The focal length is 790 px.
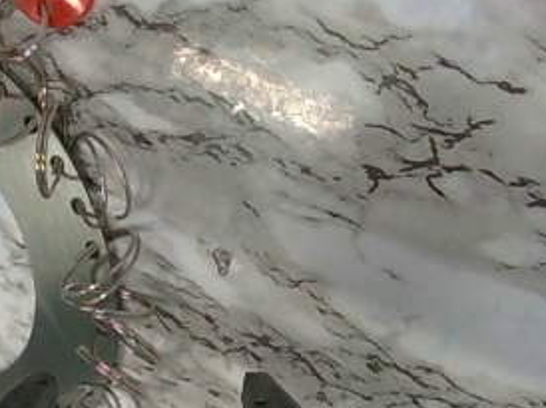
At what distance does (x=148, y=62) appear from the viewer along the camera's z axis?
17.2 cm

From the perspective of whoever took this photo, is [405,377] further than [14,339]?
No

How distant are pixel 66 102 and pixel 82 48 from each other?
1.4 centimetres

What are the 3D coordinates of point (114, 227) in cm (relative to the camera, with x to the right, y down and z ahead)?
(-3.9, 0.6, 19.2)

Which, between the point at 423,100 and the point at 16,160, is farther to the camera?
the point at 16,160

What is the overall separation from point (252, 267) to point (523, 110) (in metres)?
0.067

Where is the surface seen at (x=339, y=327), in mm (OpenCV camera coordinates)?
(15, 28, 175)

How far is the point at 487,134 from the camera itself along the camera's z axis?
14.9 centimetres

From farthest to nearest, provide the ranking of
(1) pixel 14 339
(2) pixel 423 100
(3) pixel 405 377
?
(1) pixel 14 339
(3) pixel 405 377
(2) pixel 423 100

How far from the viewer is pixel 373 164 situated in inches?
6.29

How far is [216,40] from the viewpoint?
0.164 metres

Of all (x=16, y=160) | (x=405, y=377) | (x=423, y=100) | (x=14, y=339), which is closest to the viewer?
(x=423, y=100)

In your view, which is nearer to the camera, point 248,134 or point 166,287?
point 248,134

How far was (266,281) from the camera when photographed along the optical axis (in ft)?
0.588

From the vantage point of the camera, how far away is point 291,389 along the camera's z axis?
0.186 meters

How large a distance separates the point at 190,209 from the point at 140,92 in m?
0.029

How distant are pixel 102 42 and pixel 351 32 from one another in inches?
2.24

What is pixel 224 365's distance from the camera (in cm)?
19.3

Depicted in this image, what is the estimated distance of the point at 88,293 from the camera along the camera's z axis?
20.0 cm

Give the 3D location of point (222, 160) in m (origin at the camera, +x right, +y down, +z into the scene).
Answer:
(-0.011, -0.009, 0.173)

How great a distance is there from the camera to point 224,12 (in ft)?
0.530
